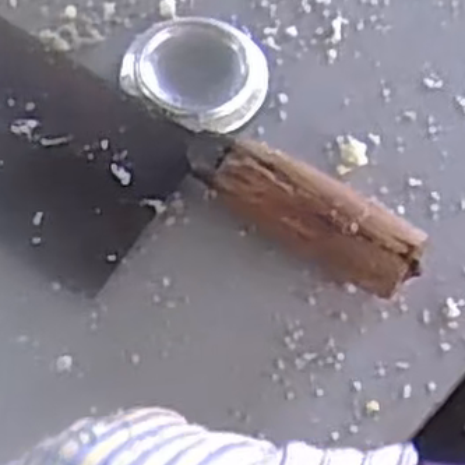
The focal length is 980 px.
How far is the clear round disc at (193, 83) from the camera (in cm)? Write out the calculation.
Edges: (118, 75), (268, 75)
Real size ≈ 6.6 cm
Size in pixels = 268 - 118 = 150 px
Depth = focal length · real size / size in pixels = 980 · 6.6 / 150 = 43.1 cm
